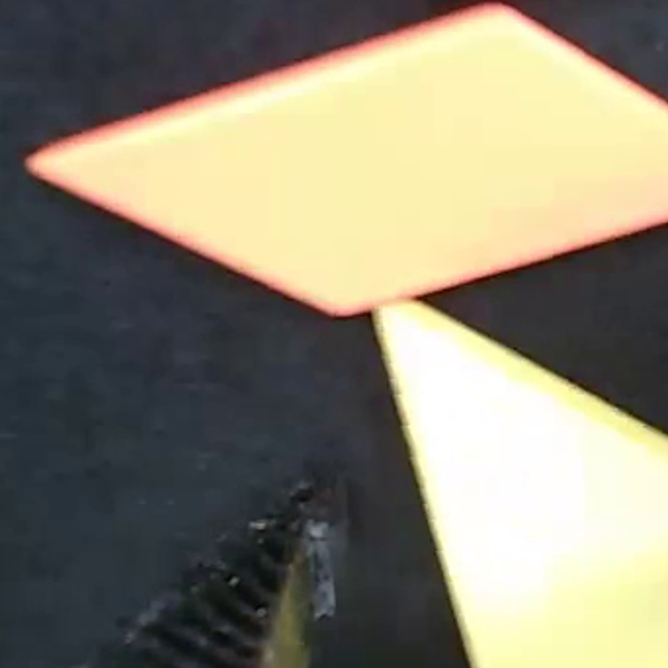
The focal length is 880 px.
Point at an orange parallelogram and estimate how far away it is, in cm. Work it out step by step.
Position in the image: (399, 159)
Edges: (364, 42), (437, 289)
Size in pixels = sqrt((437 - 364)^2 + (289 - 42)^2) = 258 px
Real size: about 2.8 cm
Distance from the camera = focal length * real size / size in pixels = 880 * 2.8 / 258 = 9.6 cm
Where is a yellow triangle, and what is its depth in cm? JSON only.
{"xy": [584, 571], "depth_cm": 12.7}
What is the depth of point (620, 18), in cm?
9.5
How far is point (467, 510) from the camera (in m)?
0.119
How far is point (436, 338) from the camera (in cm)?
10.8
